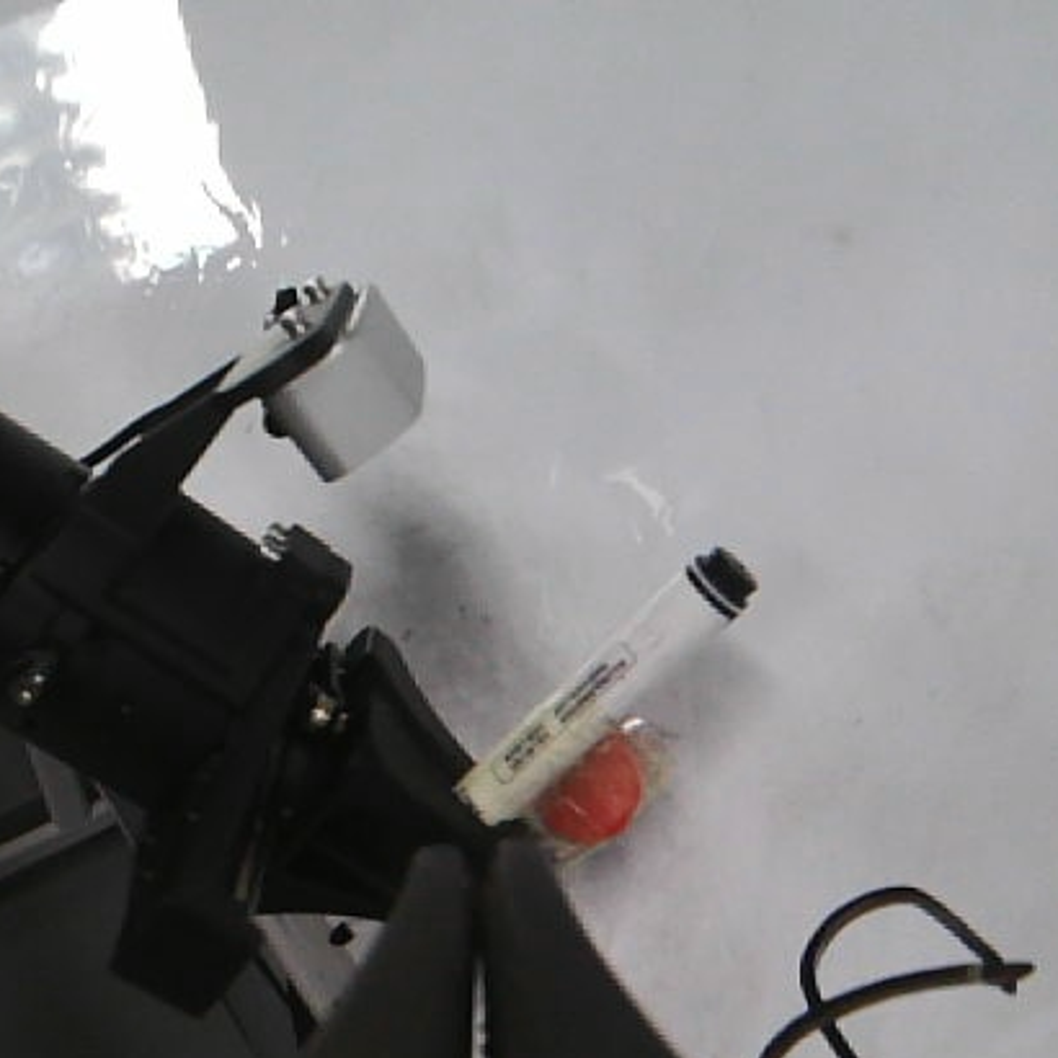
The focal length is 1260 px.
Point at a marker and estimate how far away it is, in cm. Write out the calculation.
Position in the image: (698, 605)
Endpoints: (476, 812), (739, 565)
Size in the image = √((739 − 476)² + (812 − 565)²) = 361 px
Actual size ≈ 8.1 cm
Distance from the camera = focal length × actual size / size in the image = 1260 × 8.1 / 361 = 28.3 cm
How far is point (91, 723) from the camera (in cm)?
25.2
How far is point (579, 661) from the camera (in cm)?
34.2
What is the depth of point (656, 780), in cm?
30.2
